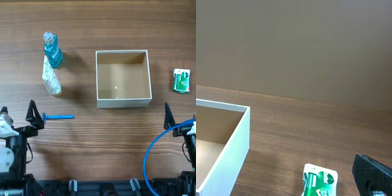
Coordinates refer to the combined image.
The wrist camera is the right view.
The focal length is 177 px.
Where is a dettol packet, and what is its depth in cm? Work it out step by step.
Pixel: (319, 180)
Edges: (303, 179), (337, 182)
Apparent size = sqrt((337 - 303)^2 + (182 - 179)^2) = 34 px
True size ≈ 5.4 cm
Distance from the camera = focal length * true size / apparent size = 177 * 5.4 / 34 = 28.1 cm
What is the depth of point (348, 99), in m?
0.607
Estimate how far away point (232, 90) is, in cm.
65.4
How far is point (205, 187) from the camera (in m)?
0.187
